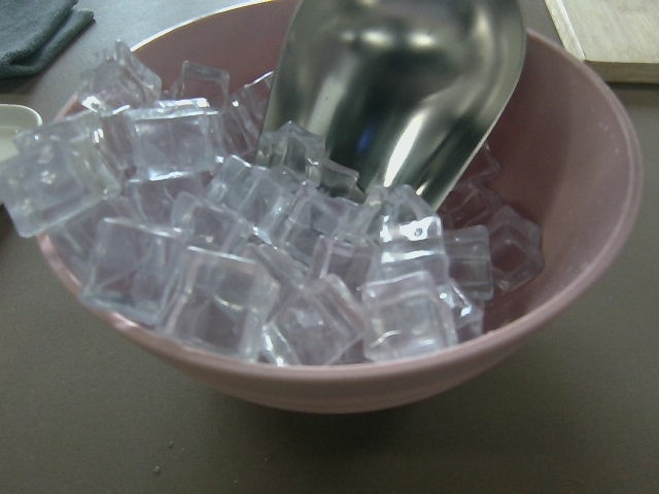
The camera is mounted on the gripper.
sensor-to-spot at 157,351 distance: 13cm
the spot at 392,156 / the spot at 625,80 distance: 24cm
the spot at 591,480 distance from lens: 19cm
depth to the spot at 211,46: 22cm
